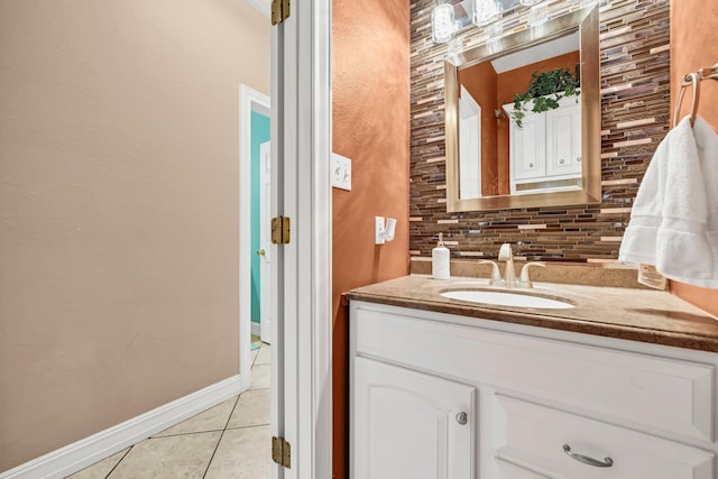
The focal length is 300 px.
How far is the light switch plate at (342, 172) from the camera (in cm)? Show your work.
Edges: (340, 155), (340, 189)
Physical span ≈ 12.1 cm
Span in pixels = 189 − 155 = 34 px
Distance from the camera = focal length × physical span / span in pixels = 300 × 12.1 / 34 = 106.8 cm
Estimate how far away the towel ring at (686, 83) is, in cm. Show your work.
Edges: (698, 72), (691, 126)
Physical span ≈ 11.6 cm
Span in pixels = √((698 − 691)² + (126 − 72)²) = 54 px
Distance from the camera = focal length × physical span / span in pixels = 300 × 11.6 / 54 = 64.4 cm
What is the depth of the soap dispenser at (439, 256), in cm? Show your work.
Edges: (440, 232), (440, 279)
Physical span ≈ 21.3 cm
Span in pixels = 279 − 232 = 47 px
Distance from the camera = focal length × physical span / span in pixels = 300 × 21.3 / 47 = 136.0 cm
